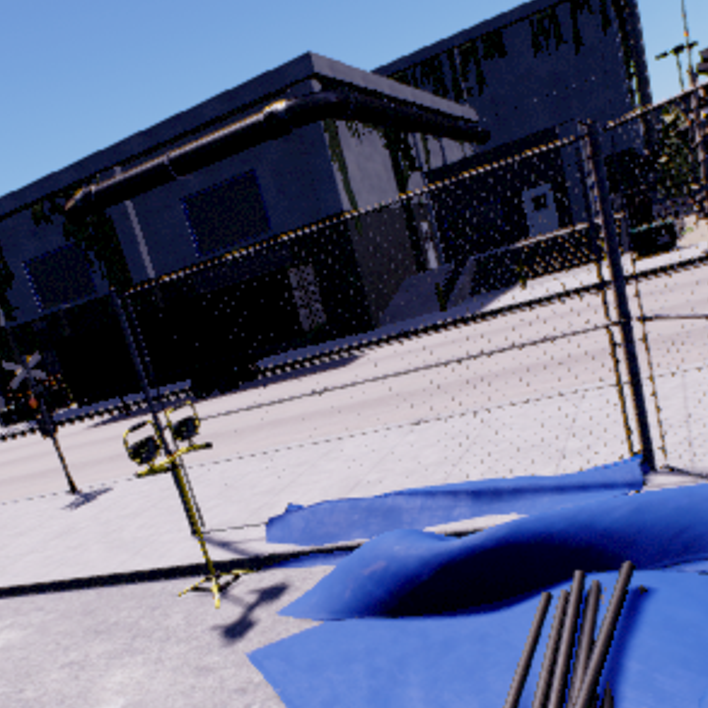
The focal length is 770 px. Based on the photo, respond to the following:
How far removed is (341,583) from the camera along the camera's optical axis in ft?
20.5

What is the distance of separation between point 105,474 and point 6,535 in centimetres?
515

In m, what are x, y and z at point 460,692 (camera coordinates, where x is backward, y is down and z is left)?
(-4.53, 2.09, -0.66)

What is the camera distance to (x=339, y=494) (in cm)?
949

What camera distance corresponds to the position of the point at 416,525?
750cm

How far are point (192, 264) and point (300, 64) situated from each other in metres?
9.67

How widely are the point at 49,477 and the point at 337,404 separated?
320 inches

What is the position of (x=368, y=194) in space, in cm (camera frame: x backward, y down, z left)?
(-3811, -694, -46)

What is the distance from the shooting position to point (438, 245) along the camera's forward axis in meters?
46.5

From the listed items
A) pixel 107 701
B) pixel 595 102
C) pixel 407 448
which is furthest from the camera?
pixel 595 102

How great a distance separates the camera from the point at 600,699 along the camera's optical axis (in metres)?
4.00

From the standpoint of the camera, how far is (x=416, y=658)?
507 cm

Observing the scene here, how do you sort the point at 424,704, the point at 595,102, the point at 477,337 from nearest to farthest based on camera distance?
the point at 424,704
the point at 477,337
the point at 595,102

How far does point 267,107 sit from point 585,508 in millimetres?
29166

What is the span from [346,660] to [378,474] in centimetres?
473

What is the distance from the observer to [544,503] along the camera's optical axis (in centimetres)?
719

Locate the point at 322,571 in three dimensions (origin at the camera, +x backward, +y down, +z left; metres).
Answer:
(-7.37, 2.16, 0.32)

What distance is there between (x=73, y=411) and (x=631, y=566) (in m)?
36.7

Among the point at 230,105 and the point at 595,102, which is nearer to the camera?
the point at 230,105

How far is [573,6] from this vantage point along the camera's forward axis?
57.8 meters

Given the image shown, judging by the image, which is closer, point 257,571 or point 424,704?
point 424,704

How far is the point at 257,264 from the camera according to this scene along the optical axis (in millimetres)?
35745

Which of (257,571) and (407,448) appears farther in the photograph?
(407,448)
